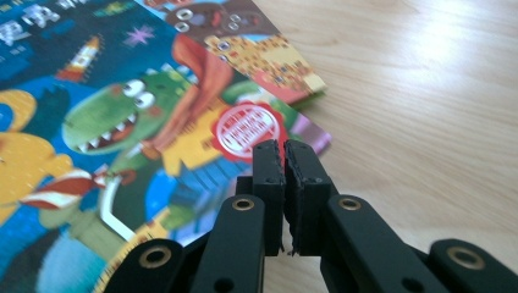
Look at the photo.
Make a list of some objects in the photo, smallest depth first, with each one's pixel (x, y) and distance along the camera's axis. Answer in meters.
- colorful children's book: [120, 131]; 0.140 m
- colorful children's book: [237, 32]; 0.189 m

